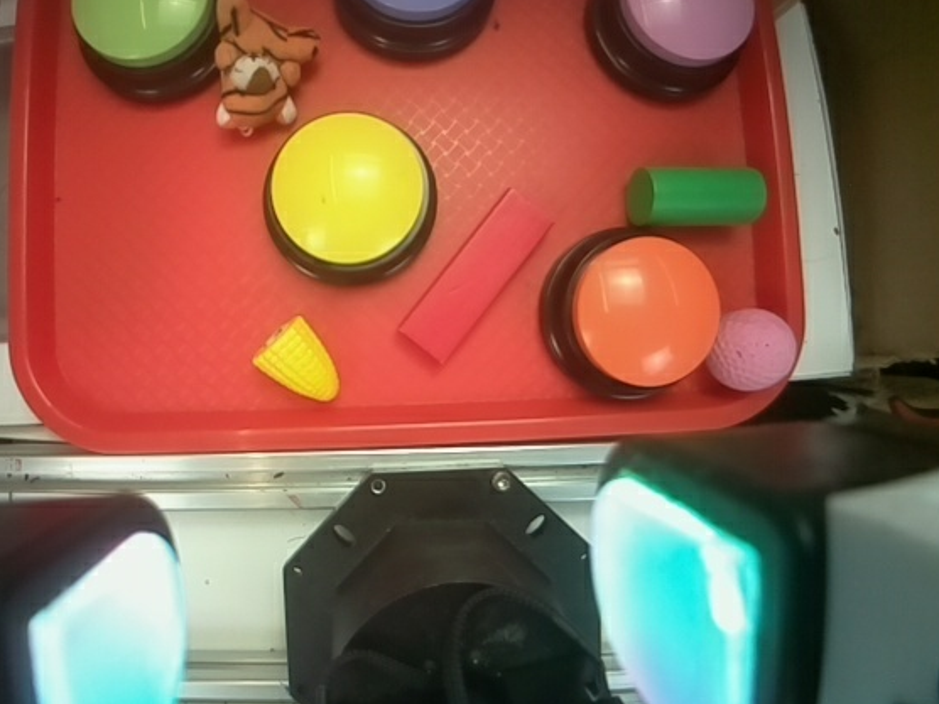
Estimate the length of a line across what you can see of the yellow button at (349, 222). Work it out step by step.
Physical size ≈ 8.0 cm
Endpoints: (349, 112), (349, 284)
Size in pixels = 284 − 112 = 172 px
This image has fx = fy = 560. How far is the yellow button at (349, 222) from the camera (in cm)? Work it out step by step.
Depth = focal length × physical size ÷ size in pixels = 560 × 8.0 ÷ 172 = 26.0 cm
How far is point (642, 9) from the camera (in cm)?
26.4
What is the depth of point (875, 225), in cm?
29.8
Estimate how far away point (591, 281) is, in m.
0.262
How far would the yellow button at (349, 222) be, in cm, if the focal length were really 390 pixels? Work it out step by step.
Depth = focal length × physical size ÷ size in pixels = 390 × 8.0 ÷ 172 = 18.1 cm
